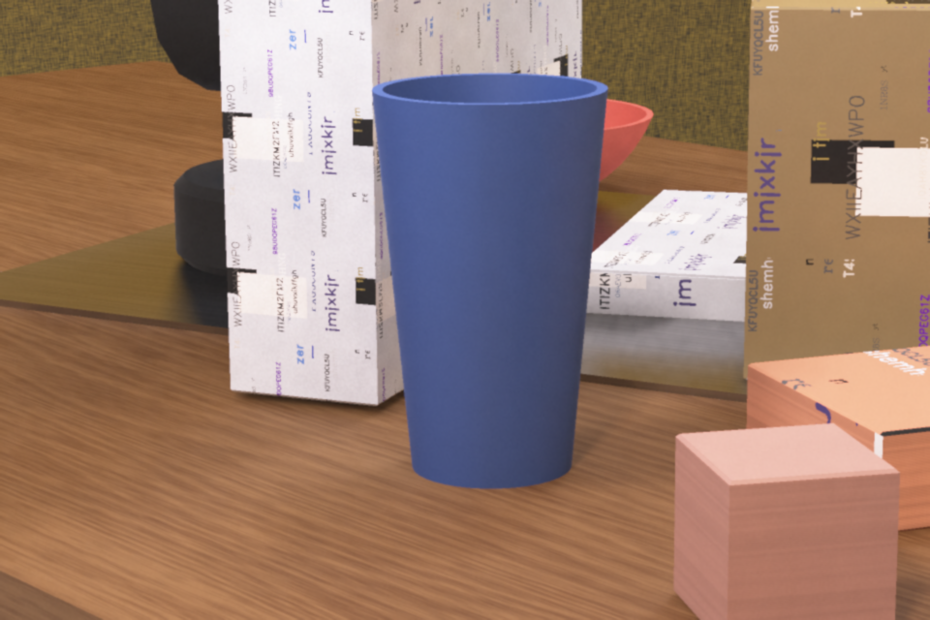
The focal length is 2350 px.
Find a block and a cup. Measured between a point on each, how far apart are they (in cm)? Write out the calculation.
Block: at (785, 525), depth ≈ 54.0 cm
Cup: at (490, 265), depth ≈ 64.9 cm
Offset across the image ≈ 9.1 cm
Depth offset = 64.9 - 54.0 = 10.9 cm
Distance = sqrt(offset across the image^2 + depth offset^2) = sqrt(9.1^2 + 10.9^2) = 14.2 cm
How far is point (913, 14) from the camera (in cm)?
74.0
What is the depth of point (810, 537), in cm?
54.2
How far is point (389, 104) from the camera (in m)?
0.650
